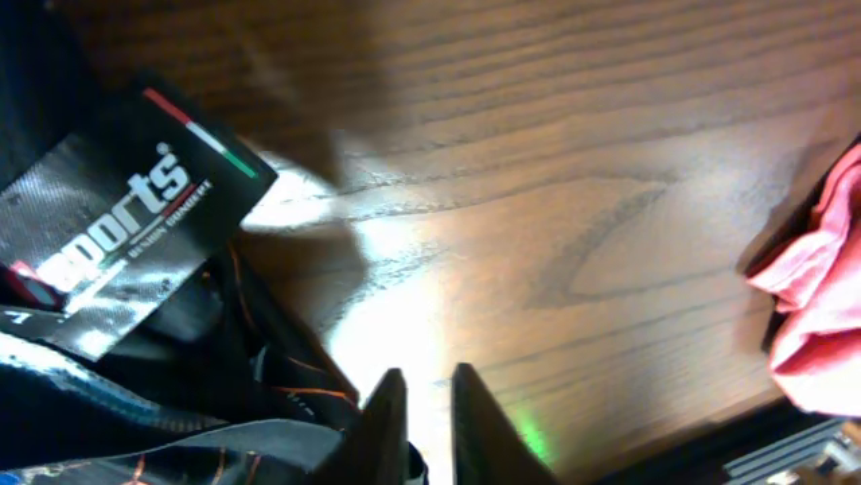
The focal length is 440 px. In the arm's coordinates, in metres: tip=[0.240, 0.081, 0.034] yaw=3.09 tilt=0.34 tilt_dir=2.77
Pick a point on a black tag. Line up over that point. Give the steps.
Black tag: pixel (132, 201)
Where the gripper would land: (376, 277)
Error right in the image ≈ -0.047 m
Error up in the image ≈ 0.046 m
Image right, in the arm's axes = (cos(yaw), sin(yaw)) = (cos(3.09), sin(3.09)) = (-0.999, 0.052)
Image up, in the arm's axes = (-sin(yaw), cos(yaw)) = (-0.052, -0.999)
Move = error right × image right + error up × image up = -0.047 × (-0.999, 0.052) + 0.046 × (-0.052, -0.999) = (0.045, -0.048) m
Target = tip + move = (0.240, 0.081) + (0.045, -0.048) = (0.285, 0.033) m
Distance to move = √(0.045² + (-0.048)²) = 0.066 m
Lined up before moving (within 0.02 m)? 0.066 ≥ 0.02, so no
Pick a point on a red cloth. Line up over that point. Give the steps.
Red cloth: pixel (811, 274)
Where the gripper would land: (376, 277)
Error right in the image ≈ 0.188 m
Error up in the image ≈ -0.029 m
Image right, in the arm's axes = (cos(yaw), sin(yaw)) = (cos(3.09), sin(3.09)) = (-0.999, 0.052)
Image up, in the arm's axes = (-sin(yaw), cos(yaw)) = (-0.052, -0.999)
Move = error right × image right + error up × image up = 0.188 × (-0.999, 0.052) + (-0.029) × (-0.052, -0.999) = (-0.186, 0.039) m
Target = tip + move = (0.240, 0.081) + (-0.186, 0.039) = (0.054, 0.120) m
Distance to move = √((-0.186)² + 0.039²) = 0.190 m
Lined up before moving (within 0.02 m)? 0.190 ≥ 0.02, so no
